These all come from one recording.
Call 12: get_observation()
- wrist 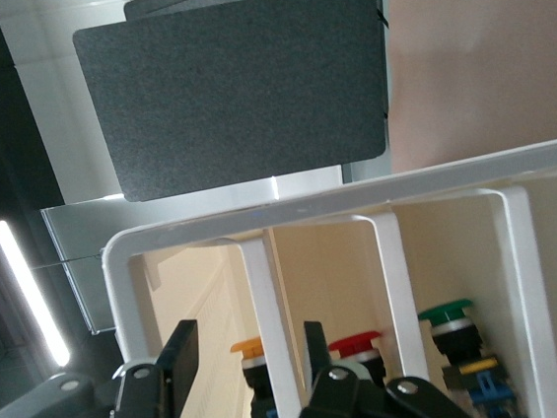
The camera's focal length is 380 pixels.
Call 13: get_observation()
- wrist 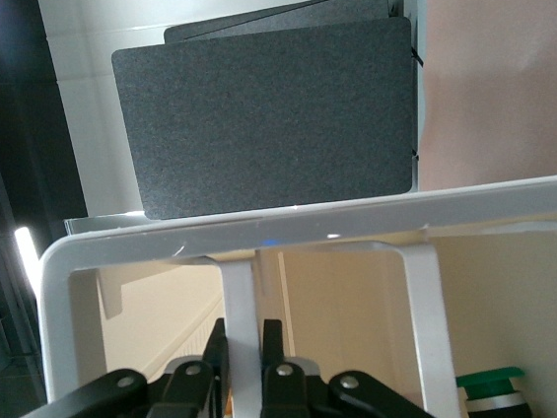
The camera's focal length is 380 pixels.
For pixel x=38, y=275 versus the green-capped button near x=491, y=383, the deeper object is the green-capped button near x=491, y=383.
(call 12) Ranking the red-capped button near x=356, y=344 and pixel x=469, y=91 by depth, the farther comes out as pixel x=469, y=91.
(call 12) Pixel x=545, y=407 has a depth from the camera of eight inches.
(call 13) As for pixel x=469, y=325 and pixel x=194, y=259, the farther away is pixel x=469, y=325.
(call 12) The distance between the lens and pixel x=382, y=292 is eight inches.
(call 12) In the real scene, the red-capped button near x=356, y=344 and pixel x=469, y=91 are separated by eleven inches, point to point.
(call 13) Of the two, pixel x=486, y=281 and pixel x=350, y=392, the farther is pixel x=486, y=281.
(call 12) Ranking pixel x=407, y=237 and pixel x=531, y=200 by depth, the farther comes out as pixel x=407, y=237.
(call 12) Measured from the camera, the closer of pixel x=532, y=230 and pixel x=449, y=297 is pixel x=532, y=230.
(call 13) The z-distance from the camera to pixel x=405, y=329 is six inches.
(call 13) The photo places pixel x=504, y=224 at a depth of six inches.
